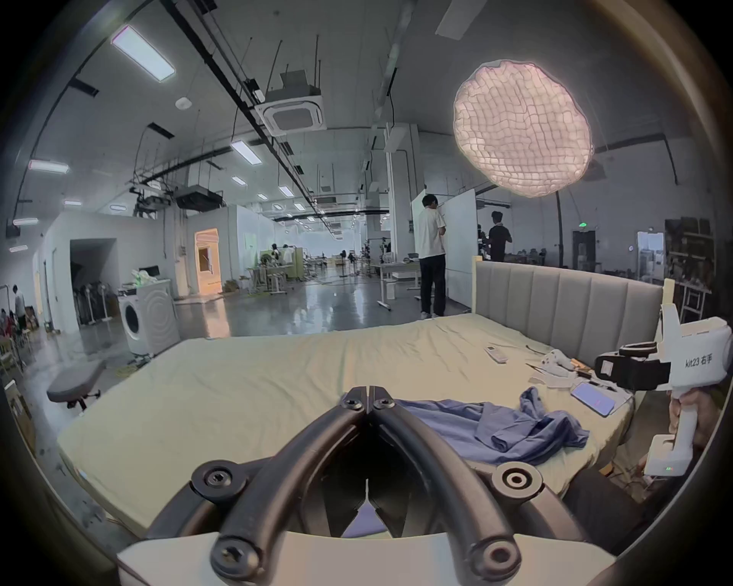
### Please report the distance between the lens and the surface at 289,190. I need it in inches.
260 inches

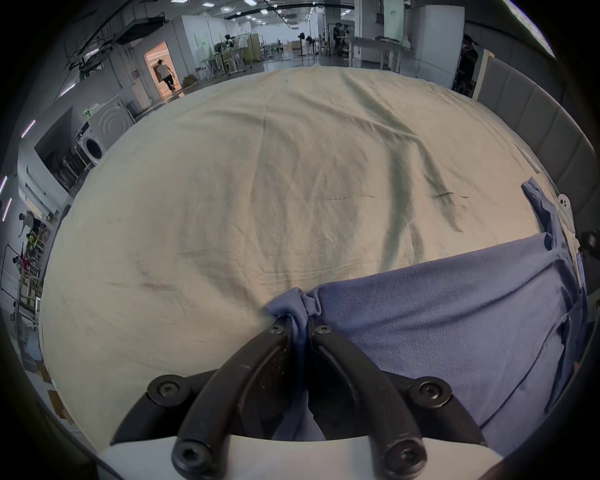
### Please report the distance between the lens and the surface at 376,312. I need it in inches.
5 inches

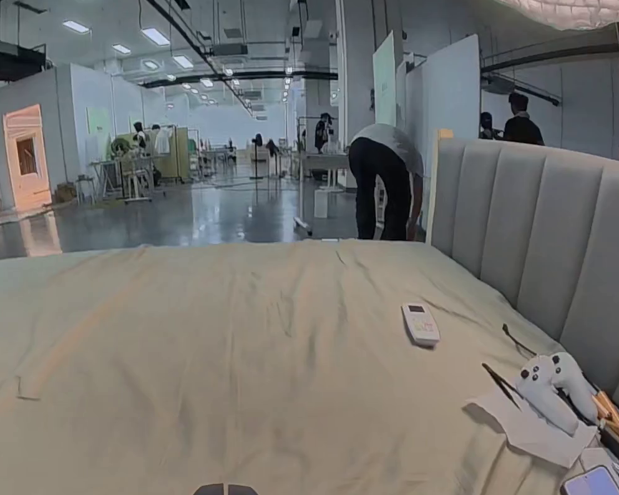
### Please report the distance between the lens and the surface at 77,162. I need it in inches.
225 inches

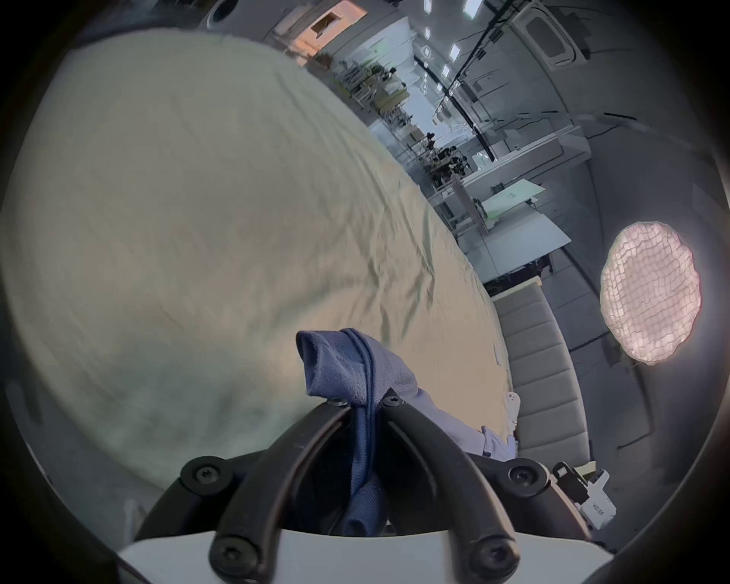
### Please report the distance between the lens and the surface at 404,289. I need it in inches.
14 inches

